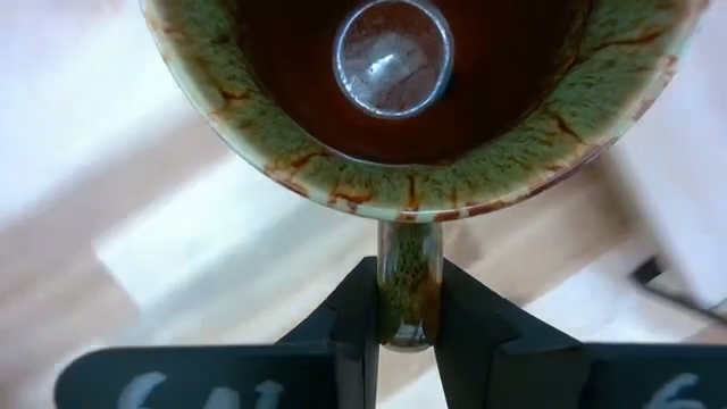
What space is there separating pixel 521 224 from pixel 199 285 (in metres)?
0.19

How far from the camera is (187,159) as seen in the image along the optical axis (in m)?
0.20

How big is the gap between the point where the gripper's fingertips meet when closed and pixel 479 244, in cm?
12.6

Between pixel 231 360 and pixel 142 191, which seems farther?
pixel 142 191

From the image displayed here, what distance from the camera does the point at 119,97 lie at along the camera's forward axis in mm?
188

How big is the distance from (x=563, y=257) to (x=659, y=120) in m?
0.09

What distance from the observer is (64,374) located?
0.04m

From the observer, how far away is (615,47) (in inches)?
2.85

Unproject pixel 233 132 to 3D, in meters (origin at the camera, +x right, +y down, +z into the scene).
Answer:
(-0.025, -0.014, 0.069)

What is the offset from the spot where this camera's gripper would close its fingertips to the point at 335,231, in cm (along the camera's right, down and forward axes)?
(-2.8, -0.6, 10.2)

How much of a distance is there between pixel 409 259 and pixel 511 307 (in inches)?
0.96

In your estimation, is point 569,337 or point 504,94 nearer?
point 569,337

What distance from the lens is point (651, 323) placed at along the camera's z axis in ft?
0.80

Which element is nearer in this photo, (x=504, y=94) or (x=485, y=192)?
(x=485, y=192)

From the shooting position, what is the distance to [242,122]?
72 mm

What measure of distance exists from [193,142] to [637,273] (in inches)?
11.14

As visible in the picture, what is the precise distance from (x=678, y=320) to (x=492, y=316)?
264 millimetres

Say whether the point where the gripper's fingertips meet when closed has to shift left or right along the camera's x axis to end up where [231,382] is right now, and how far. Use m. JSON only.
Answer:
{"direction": "left", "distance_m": 0.024}

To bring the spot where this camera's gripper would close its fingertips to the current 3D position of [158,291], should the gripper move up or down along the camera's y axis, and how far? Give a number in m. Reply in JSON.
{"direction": "down", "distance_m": 0.028}

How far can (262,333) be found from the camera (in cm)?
21.6

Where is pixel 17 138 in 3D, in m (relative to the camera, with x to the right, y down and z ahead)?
(-0.178, -0.036, 0.186)

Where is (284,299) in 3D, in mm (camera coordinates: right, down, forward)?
(-48, 53, 214)

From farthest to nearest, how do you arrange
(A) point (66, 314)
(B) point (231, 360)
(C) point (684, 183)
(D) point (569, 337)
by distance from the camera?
(A) point (66, 314)
(C) point (684, 183)
(D) point (569, 337)
(B) point (231, 360)

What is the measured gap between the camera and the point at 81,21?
181mm

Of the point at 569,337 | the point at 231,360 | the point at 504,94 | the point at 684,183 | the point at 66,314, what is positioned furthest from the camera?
the point at 66,314

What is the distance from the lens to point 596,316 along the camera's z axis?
9.39 inches
